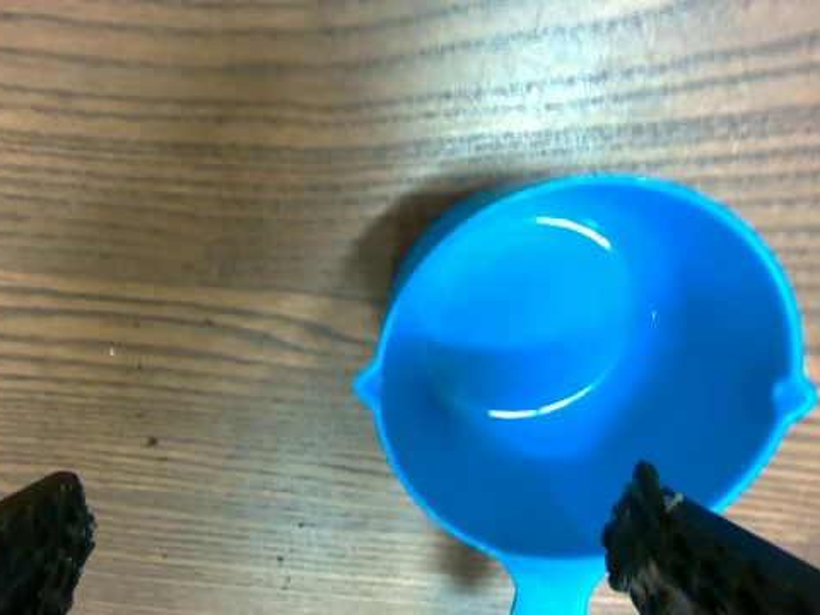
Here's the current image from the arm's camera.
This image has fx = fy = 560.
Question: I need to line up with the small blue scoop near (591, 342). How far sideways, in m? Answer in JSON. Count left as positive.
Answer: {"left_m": -0.067}

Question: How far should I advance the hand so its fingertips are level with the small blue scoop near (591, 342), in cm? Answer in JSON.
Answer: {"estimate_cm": 6.8}

